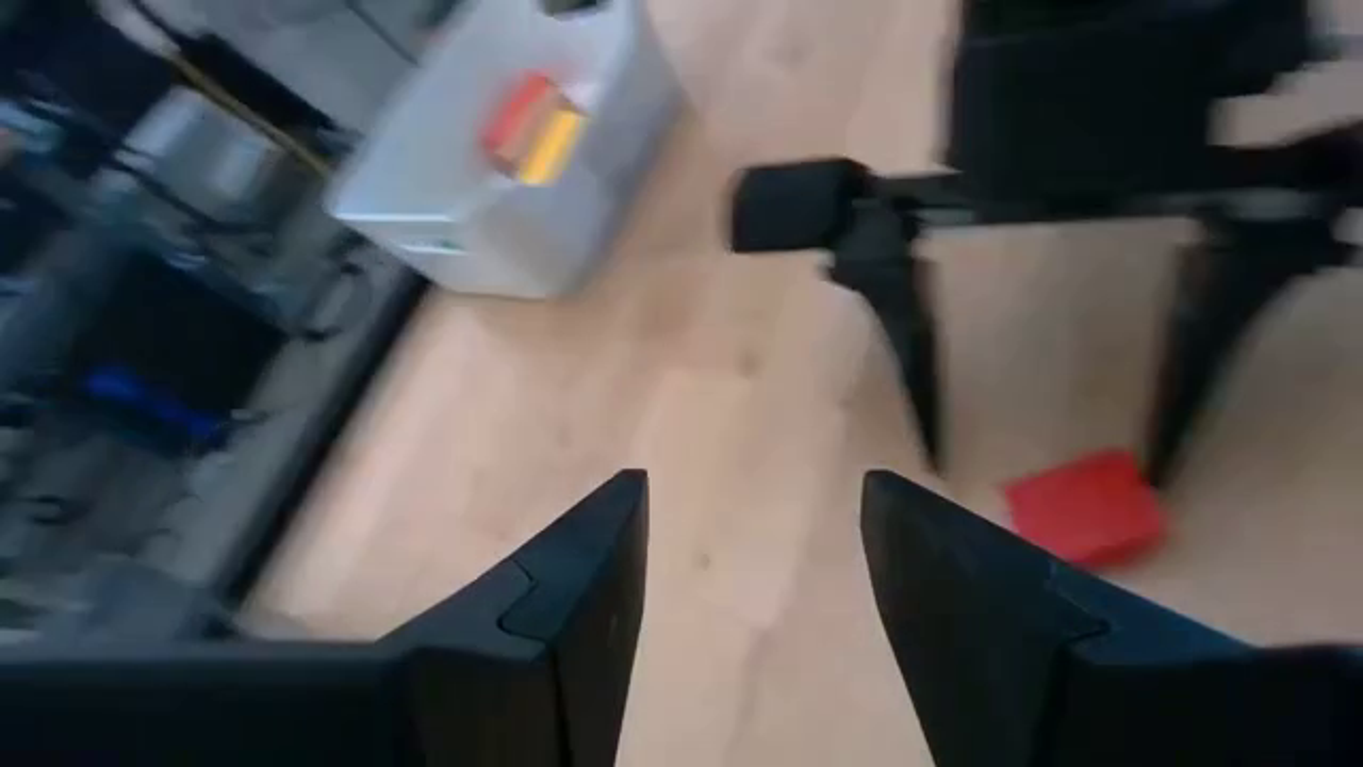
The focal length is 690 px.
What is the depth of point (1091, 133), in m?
0.136
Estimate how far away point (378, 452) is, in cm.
40.1
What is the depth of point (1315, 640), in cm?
18.4
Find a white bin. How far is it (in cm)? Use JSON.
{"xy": [503, 237], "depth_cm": 34.9}
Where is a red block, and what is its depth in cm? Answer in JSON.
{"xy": [1087, 508], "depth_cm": 20.6}
